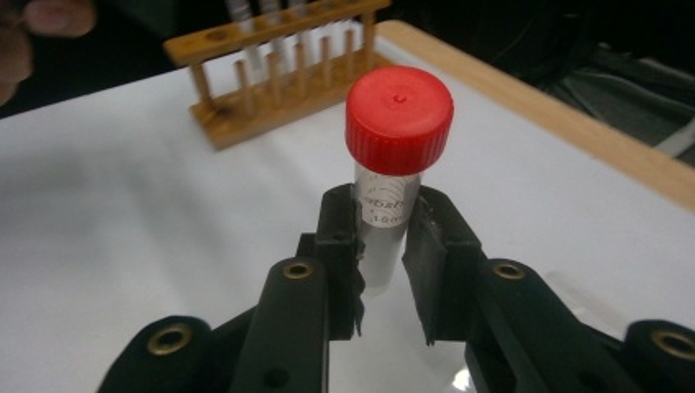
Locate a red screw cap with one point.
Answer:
(397,107)

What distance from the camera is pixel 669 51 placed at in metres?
1.617

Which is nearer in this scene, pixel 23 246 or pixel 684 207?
pixel 23 246

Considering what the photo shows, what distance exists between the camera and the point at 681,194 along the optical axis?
34.0cm

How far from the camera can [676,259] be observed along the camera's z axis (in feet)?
0.879

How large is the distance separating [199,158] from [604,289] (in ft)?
1.148

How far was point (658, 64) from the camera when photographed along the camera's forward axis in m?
1.685

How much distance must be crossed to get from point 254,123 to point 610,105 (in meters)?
1.676

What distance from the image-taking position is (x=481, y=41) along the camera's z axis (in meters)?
1.415

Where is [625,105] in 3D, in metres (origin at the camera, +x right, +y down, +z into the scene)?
(1.170, -0.381, 1.485)

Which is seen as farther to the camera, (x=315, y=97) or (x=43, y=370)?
(x=315, y=97)

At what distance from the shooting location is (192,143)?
0.352 meters

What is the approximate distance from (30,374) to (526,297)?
10.92 inches

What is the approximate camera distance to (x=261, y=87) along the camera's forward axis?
0.390 meters

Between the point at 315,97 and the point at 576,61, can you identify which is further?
the point at 576,61

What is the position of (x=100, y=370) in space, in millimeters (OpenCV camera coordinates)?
(-147, 105, 212)

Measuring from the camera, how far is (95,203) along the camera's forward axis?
0.979ft
